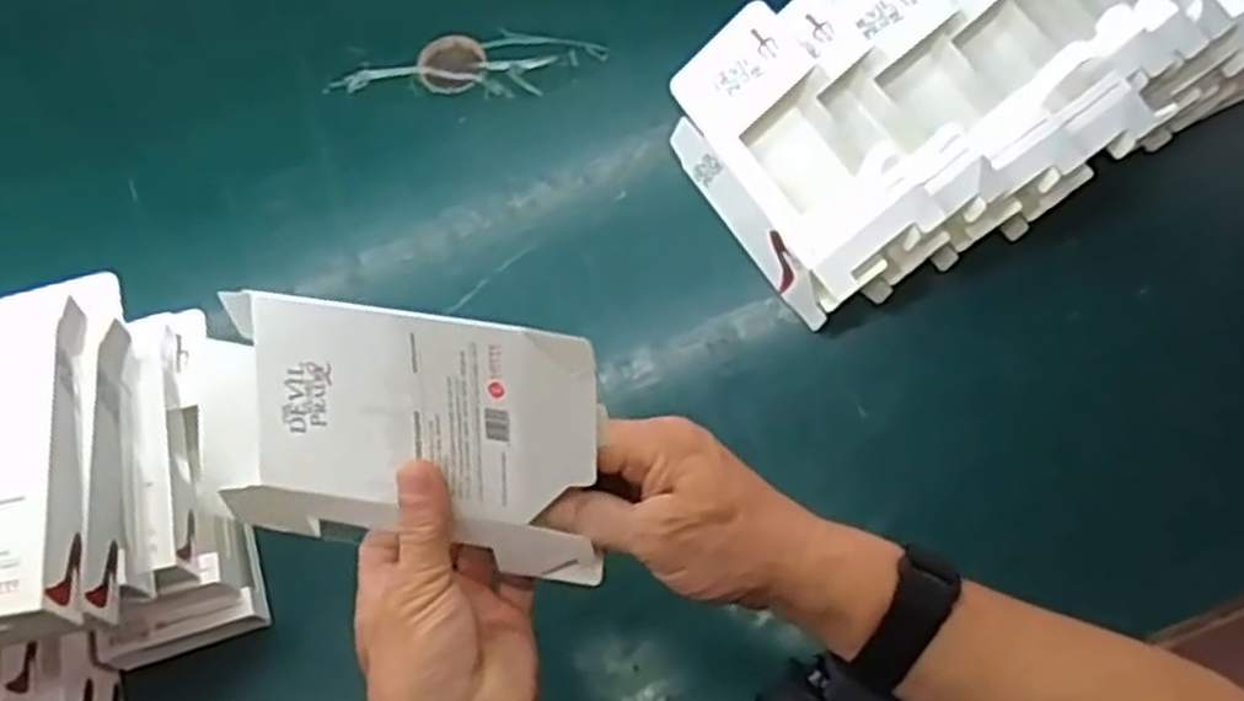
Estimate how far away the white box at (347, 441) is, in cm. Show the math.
Edge pixels: (199, 401), (596, 462)
True span ~ 19.0 cm
Span in pixels = sqrt((596 - 199)**2 + (462 - 401)**2) = 402 px
Focal length ~ 950 px
Depth = focal length * true span / span in pixels = 950 * 19.0 / 402 = 44.9 cm
